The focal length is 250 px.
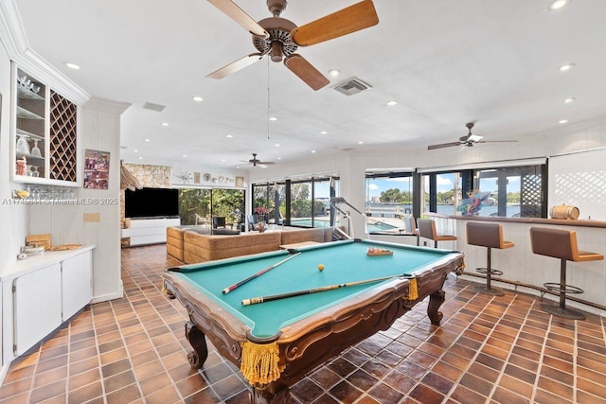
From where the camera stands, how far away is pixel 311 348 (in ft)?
4.16

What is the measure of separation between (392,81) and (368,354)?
9.61 feet

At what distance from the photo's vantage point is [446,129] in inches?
194

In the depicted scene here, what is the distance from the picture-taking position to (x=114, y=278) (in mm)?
3719

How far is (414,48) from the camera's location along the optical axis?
2312 millimetres

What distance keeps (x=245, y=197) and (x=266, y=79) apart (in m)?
8.79

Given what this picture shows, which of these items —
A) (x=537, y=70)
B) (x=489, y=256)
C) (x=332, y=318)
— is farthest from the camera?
(x=489, y=256)

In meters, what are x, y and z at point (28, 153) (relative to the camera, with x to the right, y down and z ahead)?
(-2.93, -0.52, 2.72)

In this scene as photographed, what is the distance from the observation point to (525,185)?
18.0 feet

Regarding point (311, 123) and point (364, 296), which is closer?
point (364, 296)

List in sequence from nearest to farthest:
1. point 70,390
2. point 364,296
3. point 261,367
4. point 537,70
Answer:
point 261,367 → point 364,296 → point 70,390 → point 537,70

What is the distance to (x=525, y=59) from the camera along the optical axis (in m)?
2.46

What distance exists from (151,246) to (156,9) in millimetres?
7866

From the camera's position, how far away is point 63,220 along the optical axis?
339cm

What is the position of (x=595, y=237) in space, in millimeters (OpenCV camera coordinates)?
(3769, 452, 3285)

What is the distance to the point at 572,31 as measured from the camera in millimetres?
2062

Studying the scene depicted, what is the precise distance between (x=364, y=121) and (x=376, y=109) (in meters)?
0.59

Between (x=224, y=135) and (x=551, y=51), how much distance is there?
5.02 m

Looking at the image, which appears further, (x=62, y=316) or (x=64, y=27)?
(x=62, y=316)

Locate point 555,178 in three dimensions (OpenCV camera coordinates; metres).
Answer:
(4.94, -0.46, 4.98)

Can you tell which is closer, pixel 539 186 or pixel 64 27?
pixel 64 27

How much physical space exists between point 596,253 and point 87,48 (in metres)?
6.20

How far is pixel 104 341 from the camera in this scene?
265 centimetres
